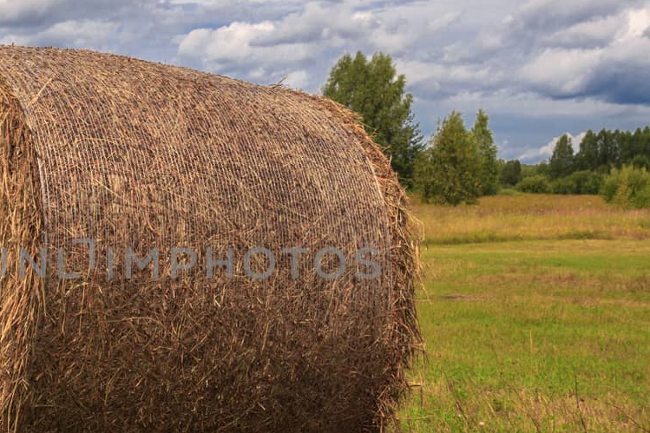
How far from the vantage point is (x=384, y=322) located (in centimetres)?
615

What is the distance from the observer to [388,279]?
618 cm

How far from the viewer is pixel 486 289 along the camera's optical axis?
801 inches

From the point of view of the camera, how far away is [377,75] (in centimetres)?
7752

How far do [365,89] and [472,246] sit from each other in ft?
134

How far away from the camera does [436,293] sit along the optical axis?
63.9 ft

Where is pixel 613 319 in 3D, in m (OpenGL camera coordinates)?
(4.48, -1.64, -15.89)

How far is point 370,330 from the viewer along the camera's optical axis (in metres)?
6.07

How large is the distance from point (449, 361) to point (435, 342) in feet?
5.84

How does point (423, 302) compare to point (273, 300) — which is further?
point (423, 302)

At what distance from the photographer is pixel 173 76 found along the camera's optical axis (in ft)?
20.3

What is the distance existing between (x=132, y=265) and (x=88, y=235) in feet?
0.94

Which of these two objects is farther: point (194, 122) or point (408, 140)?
point (408, 140)

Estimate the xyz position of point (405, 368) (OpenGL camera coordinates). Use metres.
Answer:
(0.52, -1.01, -6.46)

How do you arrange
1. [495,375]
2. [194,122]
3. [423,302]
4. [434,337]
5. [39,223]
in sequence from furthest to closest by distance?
[423,302] → [434,337] → [495,375] → [194,122] → [39,223]

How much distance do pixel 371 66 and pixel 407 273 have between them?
239ft

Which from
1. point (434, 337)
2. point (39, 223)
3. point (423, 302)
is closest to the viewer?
point (39, 223)

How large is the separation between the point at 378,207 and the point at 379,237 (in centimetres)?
21

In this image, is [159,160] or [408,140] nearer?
[159,160]

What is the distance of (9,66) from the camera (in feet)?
17.5

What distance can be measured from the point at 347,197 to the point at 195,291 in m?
1.39

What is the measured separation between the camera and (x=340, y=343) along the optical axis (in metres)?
5.90

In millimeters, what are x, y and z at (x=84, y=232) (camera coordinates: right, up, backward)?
(-1254, -79, -4902)
